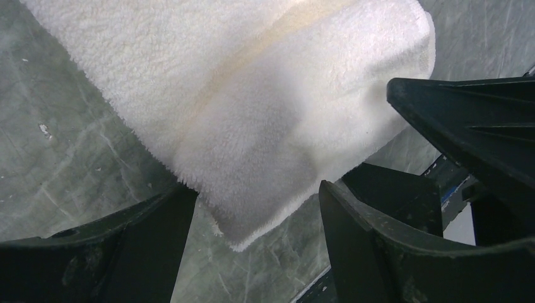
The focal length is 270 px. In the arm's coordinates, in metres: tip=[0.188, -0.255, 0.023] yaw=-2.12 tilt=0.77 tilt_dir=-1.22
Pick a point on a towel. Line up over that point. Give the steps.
Towel: pixel (240, 81)
Spot straight below the gripper: (255, 185)
Gap right in the image ≈ -0.010 m
Gap up in the image ≈ 0.055 m
Image right, in the arm's axes = (cos(yaw), sin(yaw)) = (cos(-2.12), sin(-2.12)) = (-0.522, -0.853)
Image up, in the arm's axes = (-sin(yaw), cos(yaw)) = (0.853, -0.522)
Move = gap right * image right + gap up * image up = -0.010 * (-0.522, -0.853) + 0.055 * (0.853, -0.522) = (0.052, -0.020) m
Goal = tip + move = (0.188, -0.255) + (0.052, -0.020) = (0.240, -0.275) m
Distance to move = sqrt(0.052^2 + (-0.020)^2) = 0.056 m
Lined up before moving (within 0.02 m)? 0.056 >= 0.02, so no
